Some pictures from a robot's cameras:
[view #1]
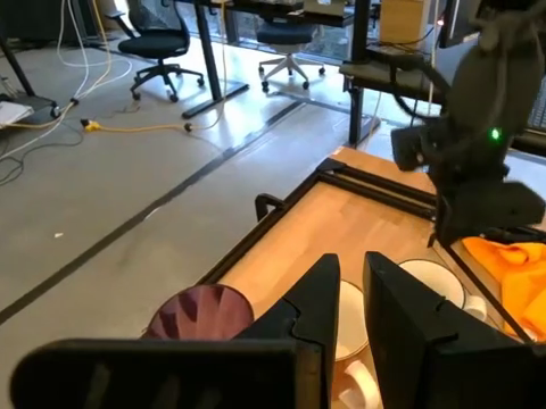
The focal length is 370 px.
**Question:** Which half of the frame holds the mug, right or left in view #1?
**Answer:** right

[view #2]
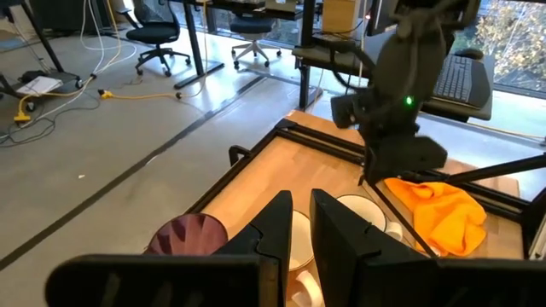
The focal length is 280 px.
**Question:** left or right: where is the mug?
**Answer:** right

